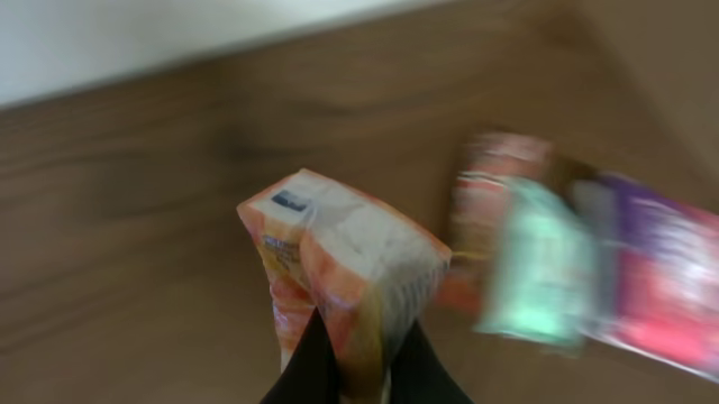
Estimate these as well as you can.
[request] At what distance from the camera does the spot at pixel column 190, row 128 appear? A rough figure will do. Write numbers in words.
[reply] Twenty-seven centimetres
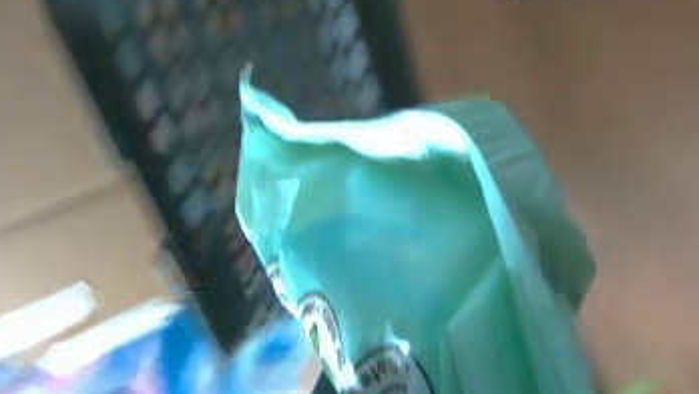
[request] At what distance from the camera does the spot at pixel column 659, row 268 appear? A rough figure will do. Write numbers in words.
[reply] Thirty-one centimetres
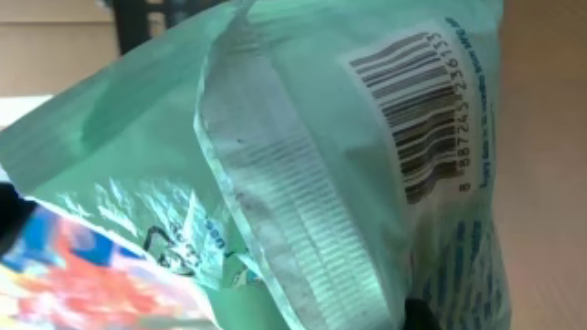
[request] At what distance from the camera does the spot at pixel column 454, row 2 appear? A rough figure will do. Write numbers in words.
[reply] Ten centimetres
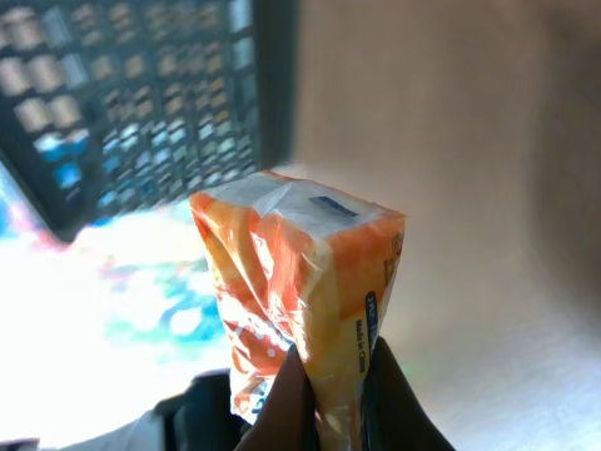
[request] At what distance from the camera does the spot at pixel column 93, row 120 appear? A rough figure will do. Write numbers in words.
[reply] Thirty-nine centimetres
